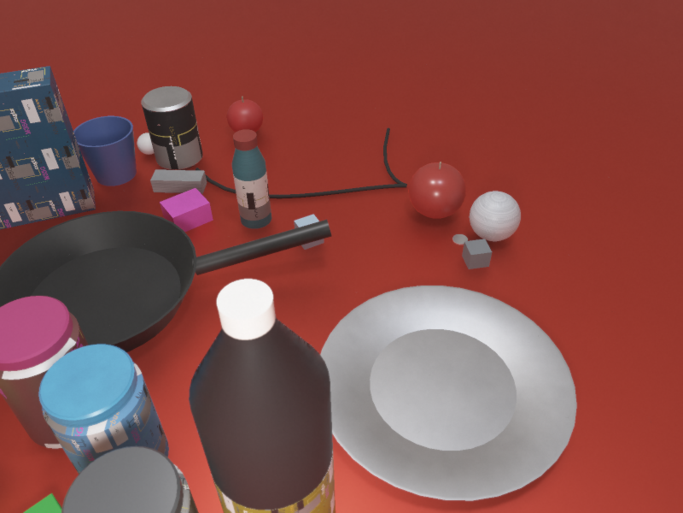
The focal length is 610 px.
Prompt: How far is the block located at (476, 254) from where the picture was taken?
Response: Somewhere near 77.3 cm.

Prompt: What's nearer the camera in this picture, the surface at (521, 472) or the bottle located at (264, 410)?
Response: The bottle located at (264, 410) is in front.

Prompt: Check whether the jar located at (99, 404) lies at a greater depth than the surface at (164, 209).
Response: No

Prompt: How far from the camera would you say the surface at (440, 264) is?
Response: It's 79.7 cm away.

